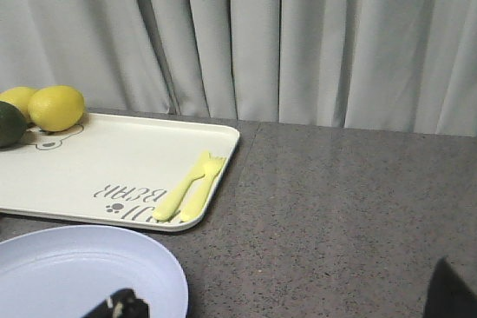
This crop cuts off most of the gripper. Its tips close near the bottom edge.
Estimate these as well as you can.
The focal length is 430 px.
How far must I translate sideways so my jaws align with the plate at (58,271)?
21.3 cm left
How big is the gap between the gripper tips and the pale yellow utensil at (165,210)?
40.0 cm
